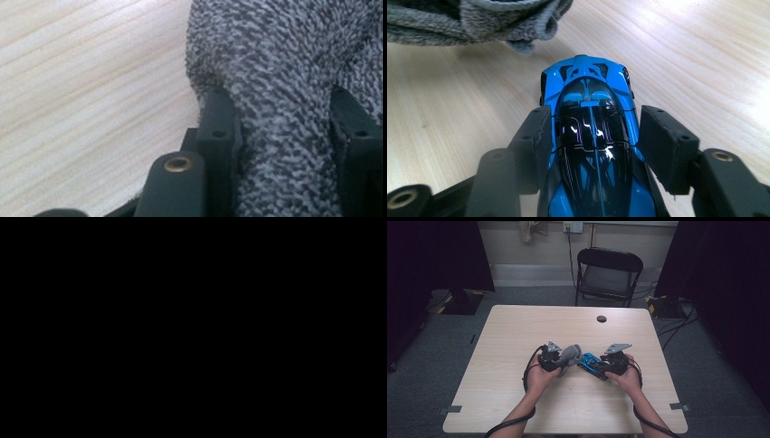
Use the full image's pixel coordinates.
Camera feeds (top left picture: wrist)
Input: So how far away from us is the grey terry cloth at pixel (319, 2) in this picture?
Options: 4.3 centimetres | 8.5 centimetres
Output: 8.5 centimetres
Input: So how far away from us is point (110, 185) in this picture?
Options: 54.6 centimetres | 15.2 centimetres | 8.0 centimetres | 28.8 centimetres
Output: 15.2 centimetres
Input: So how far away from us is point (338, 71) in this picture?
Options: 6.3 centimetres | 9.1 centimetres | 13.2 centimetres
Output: 9.1 centimetres
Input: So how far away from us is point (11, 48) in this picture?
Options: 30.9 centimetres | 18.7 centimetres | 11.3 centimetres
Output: 18.7 centimetres
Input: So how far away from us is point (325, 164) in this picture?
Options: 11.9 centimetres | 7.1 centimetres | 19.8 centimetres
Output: 7.1 centimetres
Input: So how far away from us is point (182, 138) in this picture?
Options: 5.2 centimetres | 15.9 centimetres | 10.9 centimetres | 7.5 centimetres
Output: 15.9 centimetres
